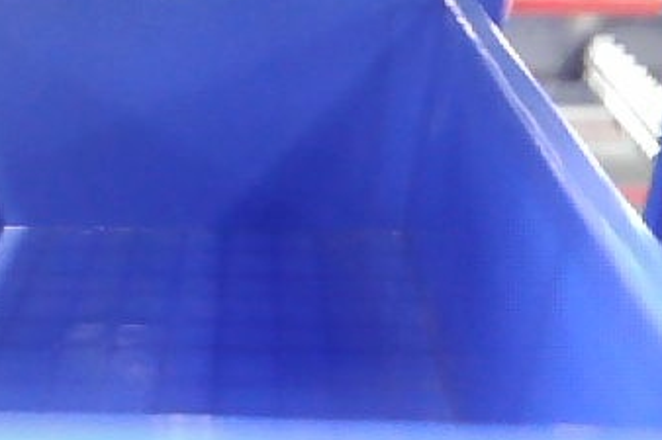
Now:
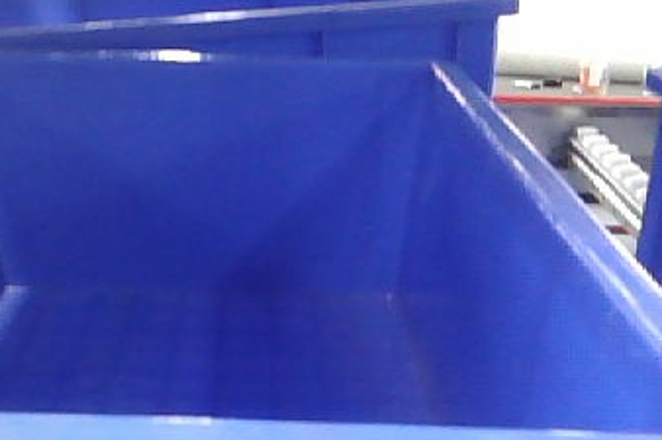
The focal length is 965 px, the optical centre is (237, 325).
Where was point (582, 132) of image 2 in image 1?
[598, 41]
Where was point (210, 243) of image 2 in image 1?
[211, 180]
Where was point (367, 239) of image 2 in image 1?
[372, 175]
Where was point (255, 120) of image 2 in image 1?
[257, 52]
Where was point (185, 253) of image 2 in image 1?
[185, 190]
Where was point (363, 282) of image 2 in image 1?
[368, 219]
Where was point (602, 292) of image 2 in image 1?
[615, 269]
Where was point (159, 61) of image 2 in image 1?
out of view
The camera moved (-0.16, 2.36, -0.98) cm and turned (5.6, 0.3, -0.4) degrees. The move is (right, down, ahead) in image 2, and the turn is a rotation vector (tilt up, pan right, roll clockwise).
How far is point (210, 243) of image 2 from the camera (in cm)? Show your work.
Same point in image 1: (211, 180)
Lens distortion: small
Without the rotation = (211, 180) rotated by (-5.6, -0.3, 0.4) degrees = (207, 275)
Parallax in y = 275 - 243 = 32 px
Pixels from centre = 275 - 325 = -50 px
Depth = (focal length * move down - pixels from centre * move ahead) / parallax = (965 * 2.36 - (-50) * (-0.98)) / 32 = (2277.4 - 49) / 32 = 2228.4 / 32 = 69.6 cm
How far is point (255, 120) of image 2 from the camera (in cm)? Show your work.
Same point in image 1: (257, 52)
Lens distortion: small
Without the rotation = (257, 52) rotated by (-5.6, -0.3, 0.4) degrees = (253, 152)
Parallax in y = 152 - 120 = 32 px
Pixels from centre = 152 - 325 = -173 px
Depth = (focal length * move down - pixels from centre * move ahead) / parallax = (965 * 2.36 - (-173) * (-0.98)) / 32 = (2277.4 - 169.54) / 32 = 2107.86 / 32 = 65.9 cm
